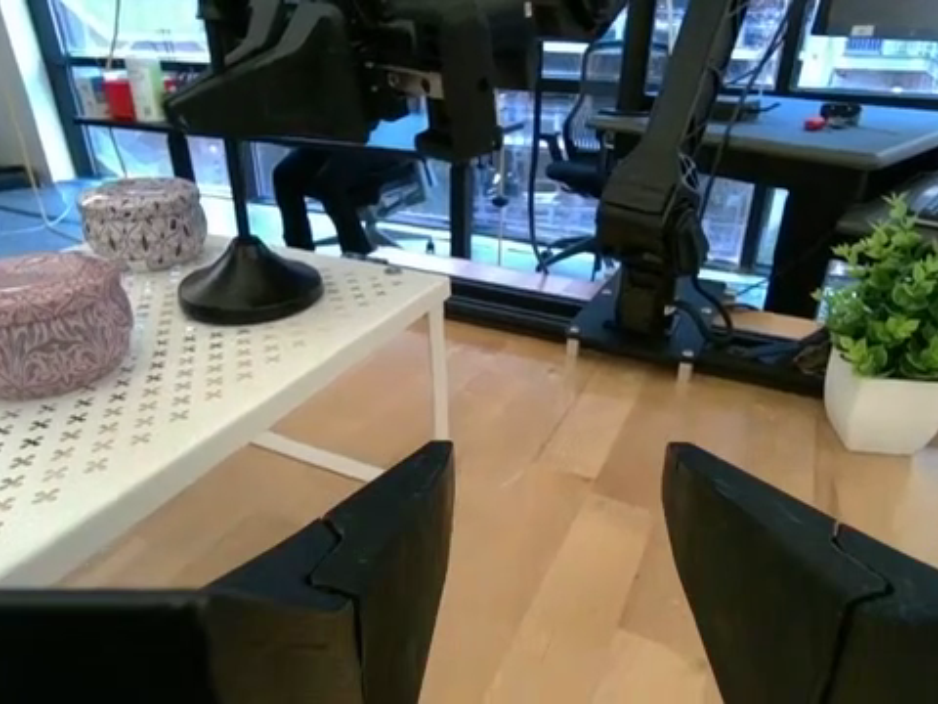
**Tell me which is closer to the gripper: the patterned jar near (143, 214) or the small round patterned bowl near (26, 313).**
The fingertips lie closer to one of the patterned jar near (143, 214) and the small round patterned bowl near (26, 313): the small round patterned bowl.

